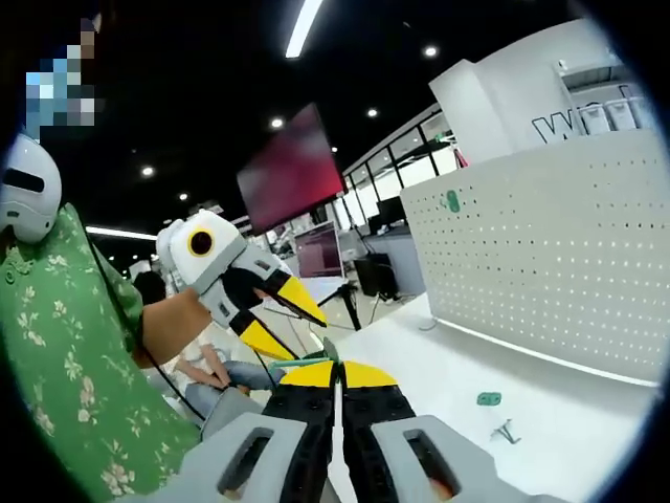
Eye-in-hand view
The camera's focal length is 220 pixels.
[request] the depth at point (434, 175)?
(A) 1.12 m
(B) 2.42 m
(C) 3.57 m
(D) 1.65 m
[reply] (C) 3.57 m
[request] Less than 0.2 m from the camera: is that where point (249, 332) is?
(A) No
(B) Yes
[reply] (B) Yes
[request] Give the depth of point (418, 167) relative to the camera.
(A) 2.09 m
(B) 3.87 m
[reply] (B) 3.87 m
[request] Say how far point (418, 167) is from point (369, 119).
(A) 4.93 m
(B) 1.39 m
(C) 2.62 m
[reply] (B) 1.39 m
[request] Next: point (305, 72) or point (369, 119), which is closer to the camera?
(A) point (369, 119)
(B) point (305, 72)
[reply] (B) point (305, 72)
[request] Now find how far point (434, 175) is from point (312, 112).
(A) 7.50 m
(B) 15.51 m
(C) 3.63 m
[reply] (C) 3.63 m
